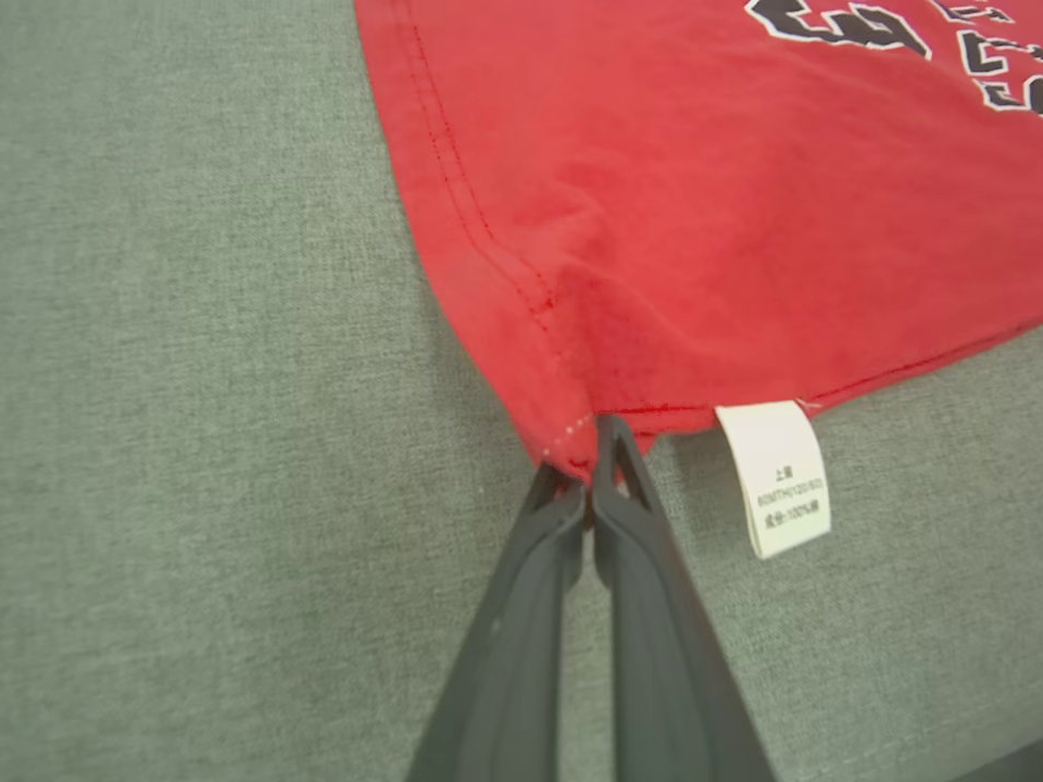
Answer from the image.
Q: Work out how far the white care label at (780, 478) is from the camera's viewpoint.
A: 0.106 meters
